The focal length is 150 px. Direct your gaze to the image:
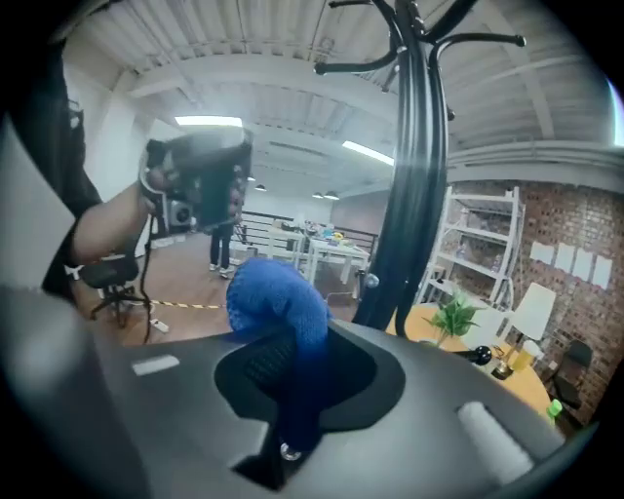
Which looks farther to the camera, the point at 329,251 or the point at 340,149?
the point at 340,149

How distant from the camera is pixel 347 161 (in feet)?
11.43

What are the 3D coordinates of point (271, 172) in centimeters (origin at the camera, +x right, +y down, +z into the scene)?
(-133.4, -227.8, 415.7)

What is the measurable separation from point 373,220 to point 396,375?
4791mm

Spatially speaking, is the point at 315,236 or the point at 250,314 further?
the point at 315,236

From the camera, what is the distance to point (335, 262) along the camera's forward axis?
156.10 inches

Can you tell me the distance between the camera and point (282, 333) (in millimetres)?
79

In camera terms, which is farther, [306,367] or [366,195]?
[366,195]

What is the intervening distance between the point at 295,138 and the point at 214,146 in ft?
12.42

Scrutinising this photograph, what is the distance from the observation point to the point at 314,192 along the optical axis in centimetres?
464.6

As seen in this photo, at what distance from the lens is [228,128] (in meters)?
0.10

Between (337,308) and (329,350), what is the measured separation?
2007mm

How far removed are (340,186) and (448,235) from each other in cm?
351.6

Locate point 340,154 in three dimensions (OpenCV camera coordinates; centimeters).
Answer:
(63.5, -228.8, 326.7)

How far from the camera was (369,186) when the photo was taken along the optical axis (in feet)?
14.69

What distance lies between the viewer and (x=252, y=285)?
88 millimetres

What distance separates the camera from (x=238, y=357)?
5.7cm

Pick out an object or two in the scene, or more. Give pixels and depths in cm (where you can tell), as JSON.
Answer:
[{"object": "cloth", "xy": [277, 297], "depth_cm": 8.6}, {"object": "pole", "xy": [405, 195]}]
